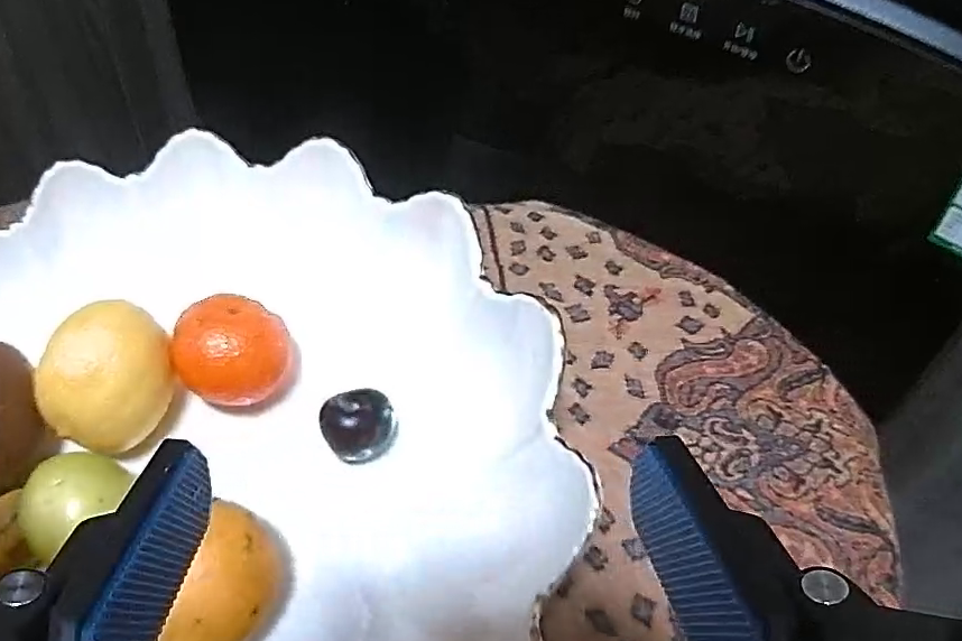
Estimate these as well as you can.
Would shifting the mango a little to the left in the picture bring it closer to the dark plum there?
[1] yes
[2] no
[2] no
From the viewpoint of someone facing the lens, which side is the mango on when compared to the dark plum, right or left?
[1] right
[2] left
[1] right
